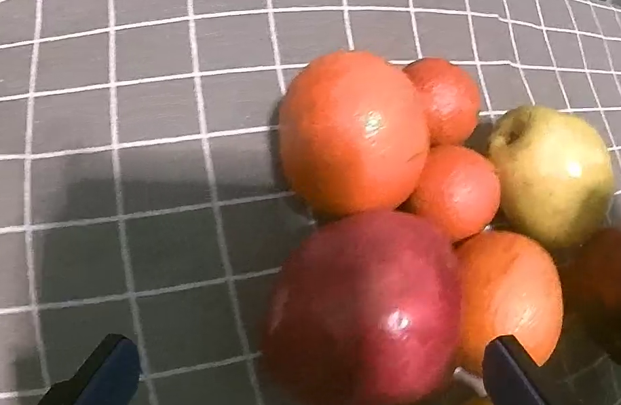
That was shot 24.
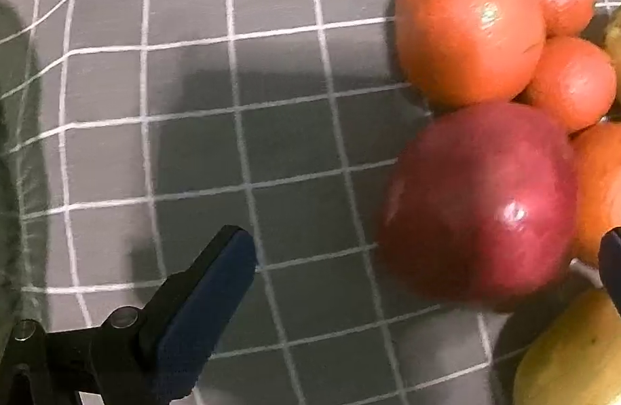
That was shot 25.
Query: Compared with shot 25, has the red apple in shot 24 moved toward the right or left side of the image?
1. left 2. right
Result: 1
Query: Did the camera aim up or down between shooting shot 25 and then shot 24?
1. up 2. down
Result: 1
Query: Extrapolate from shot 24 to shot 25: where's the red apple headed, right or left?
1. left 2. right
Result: 2
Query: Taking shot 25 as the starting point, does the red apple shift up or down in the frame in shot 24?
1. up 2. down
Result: 2
